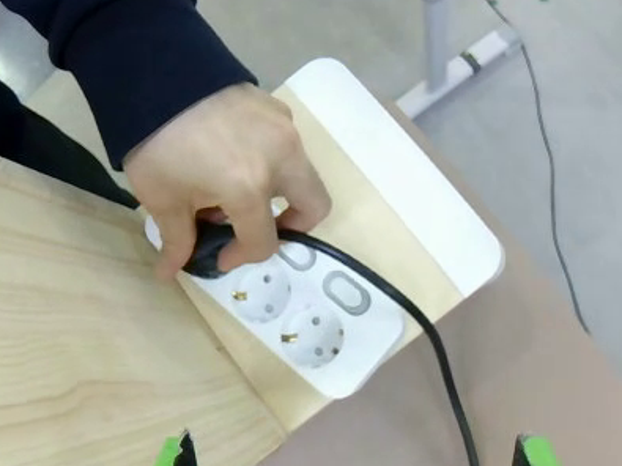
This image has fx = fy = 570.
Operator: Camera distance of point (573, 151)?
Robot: I'd say 126.2cm.
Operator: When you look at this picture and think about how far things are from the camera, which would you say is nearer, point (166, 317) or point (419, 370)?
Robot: That's point (166, 317).
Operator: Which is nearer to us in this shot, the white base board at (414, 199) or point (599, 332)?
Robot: Going with the white base board at (414, 199).
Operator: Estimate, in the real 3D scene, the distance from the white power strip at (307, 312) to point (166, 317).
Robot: Roughly 8.6cm.
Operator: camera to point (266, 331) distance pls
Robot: 34.5cm from the camera.
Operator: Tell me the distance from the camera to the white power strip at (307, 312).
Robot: Close to 34.0cm.
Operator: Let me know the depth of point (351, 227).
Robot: 38.2cm from the camera.
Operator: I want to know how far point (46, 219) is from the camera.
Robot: Maybe 27.7cm.
